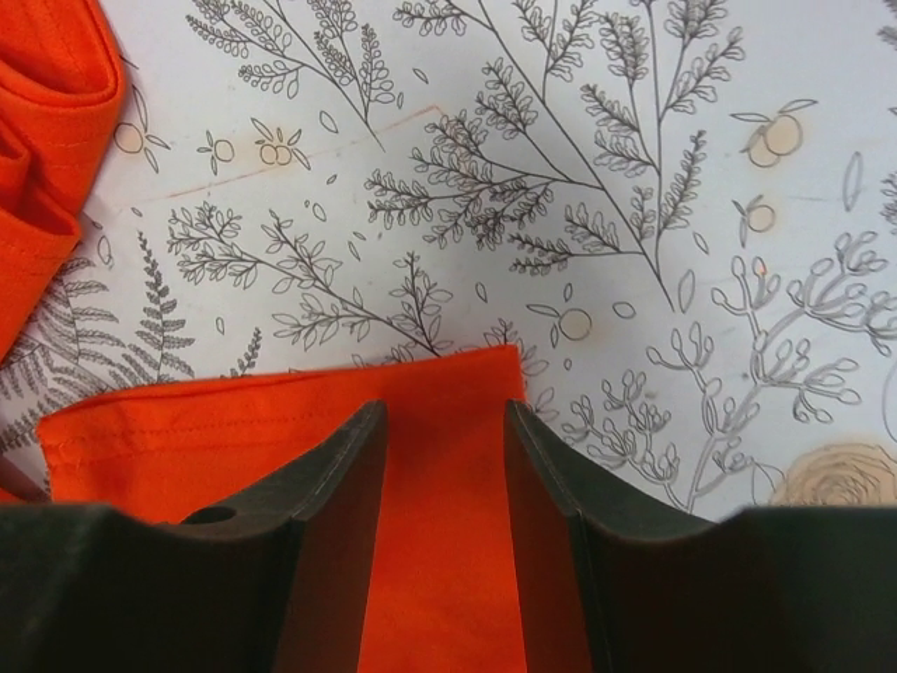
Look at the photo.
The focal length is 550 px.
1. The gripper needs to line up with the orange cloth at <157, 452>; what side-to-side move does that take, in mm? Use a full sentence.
With respect to the gripper tips, the lateral displacement of the orange cloth at <157, 452> is 91 mm left.
